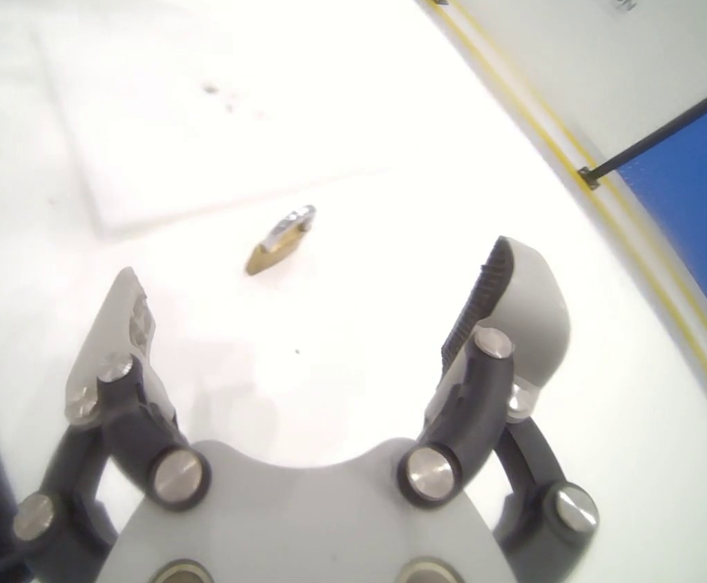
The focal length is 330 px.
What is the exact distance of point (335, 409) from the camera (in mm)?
222

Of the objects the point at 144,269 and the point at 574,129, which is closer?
the point at 144,269

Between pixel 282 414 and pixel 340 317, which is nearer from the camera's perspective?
pixel 282 414

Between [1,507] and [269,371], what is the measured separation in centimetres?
14.0

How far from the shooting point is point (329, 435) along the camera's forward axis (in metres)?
0.215

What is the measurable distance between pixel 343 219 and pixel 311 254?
0.046 metres

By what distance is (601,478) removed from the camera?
0.309 m

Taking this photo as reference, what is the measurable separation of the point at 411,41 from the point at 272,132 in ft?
0.990

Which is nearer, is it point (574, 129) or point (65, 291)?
point (65, 291)

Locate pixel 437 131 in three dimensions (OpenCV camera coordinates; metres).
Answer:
(0.099, -0.185, 0.376)

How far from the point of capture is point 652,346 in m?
0.415

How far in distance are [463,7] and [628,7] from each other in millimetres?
900

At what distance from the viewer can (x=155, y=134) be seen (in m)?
0.216

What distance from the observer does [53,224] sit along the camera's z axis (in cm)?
17.4

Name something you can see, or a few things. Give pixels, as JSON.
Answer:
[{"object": "lock", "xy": [279, 239]}]

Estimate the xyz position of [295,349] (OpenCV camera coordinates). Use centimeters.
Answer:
(-3.7, 3.8, 22.1)

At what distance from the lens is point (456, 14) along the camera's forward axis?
191.4 centimetres

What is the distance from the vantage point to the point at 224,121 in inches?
9.67
